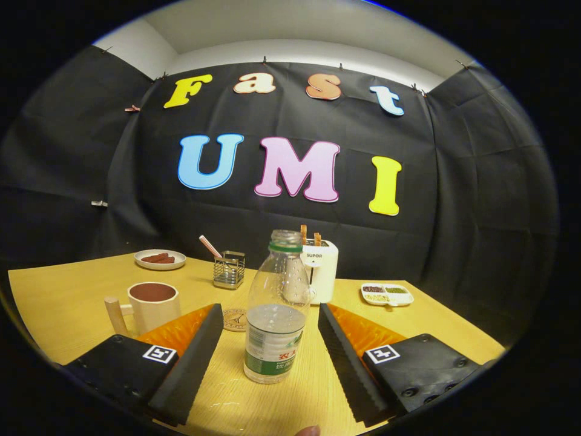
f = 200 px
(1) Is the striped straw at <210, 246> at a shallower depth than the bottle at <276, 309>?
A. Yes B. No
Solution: B
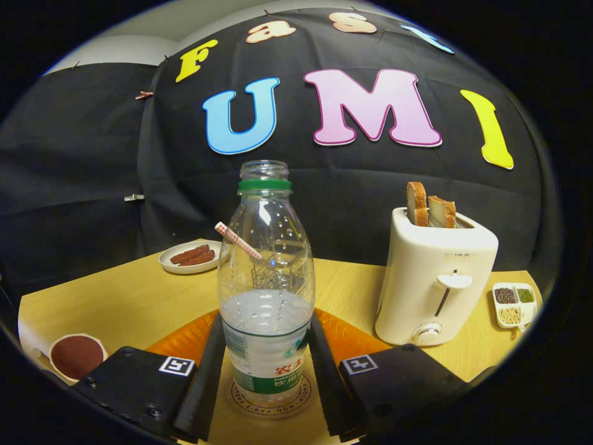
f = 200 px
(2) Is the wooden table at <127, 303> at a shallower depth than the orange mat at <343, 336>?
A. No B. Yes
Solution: A
